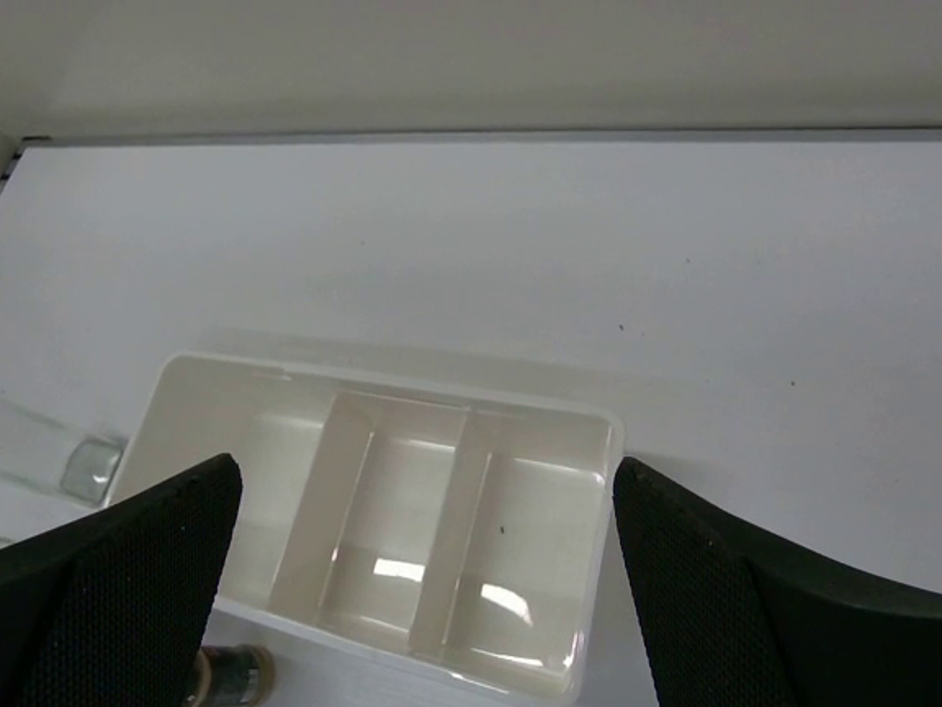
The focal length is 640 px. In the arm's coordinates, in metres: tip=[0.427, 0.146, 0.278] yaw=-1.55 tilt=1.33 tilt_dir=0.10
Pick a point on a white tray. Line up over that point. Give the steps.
White tray: at (444, 511)
Going straight down, the gripper lands at: (574, 604)
Error right in the image ≈ -0.060 m
Error up in the image ≈ 0.043 m
Image right, in the arm's axes = (cos(yaw), sin(yaw)) = (cos(-1.55), sin(-1.55)) = (0.021, -1.000)
Image up, in the arm's axes = (-sin(yaw), cos(yaw)) = (1.000, 0.021)
Move = error right × image right + error up × image up = -0.060 × (0.021, -1.000) + 0.043 × (1.000, 0.021) = (0.042, 0.061) m
Goal = tip + move = (0.427, 0.146) + (0.042, 0.061) = (0.469, 0.207) m
Length of the move = √(0.042² + 0.061²) = 0.074 m
Lined up before the move (within 0.02 m)? 0.074 ≥ 0.02, so no
